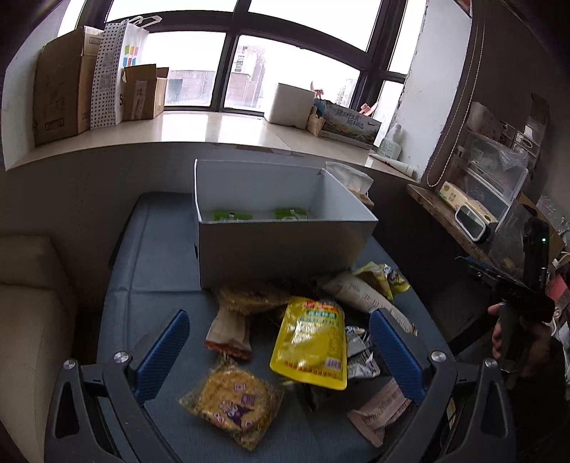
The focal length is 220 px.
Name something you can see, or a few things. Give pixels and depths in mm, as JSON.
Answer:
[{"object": "blue cushion", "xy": [150, 271], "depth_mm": 303}, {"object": "white box", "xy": [281, 246], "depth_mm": 305}]

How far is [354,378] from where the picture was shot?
0.209 m

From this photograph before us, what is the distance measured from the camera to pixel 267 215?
48.8cm

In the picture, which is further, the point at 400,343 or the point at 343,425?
the point at 343,425

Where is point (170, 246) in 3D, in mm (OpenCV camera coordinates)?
(-196, -1, 355)

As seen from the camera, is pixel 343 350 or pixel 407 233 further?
pixel 407 233

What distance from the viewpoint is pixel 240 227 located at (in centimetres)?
25.7

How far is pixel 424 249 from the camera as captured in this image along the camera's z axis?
3.517ft

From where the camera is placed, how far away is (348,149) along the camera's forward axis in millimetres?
751

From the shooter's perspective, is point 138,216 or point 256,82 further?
point 256,82

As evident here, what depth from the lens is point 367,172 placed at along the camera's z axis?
0.623 meters

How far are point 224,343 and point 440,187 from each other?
93.6cm

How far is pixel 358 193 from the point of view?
0.529 m

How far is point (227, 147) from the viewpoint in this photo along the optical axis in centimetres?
46.3

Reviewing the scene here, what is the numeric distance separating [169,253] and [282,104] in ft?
2.386

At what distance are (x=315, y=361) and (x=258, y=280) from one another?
0.499 feet

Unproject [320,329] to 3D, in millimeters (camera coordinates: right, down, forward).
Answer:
(46, 98, 244)

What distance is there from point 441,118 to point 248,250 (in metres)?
0.855
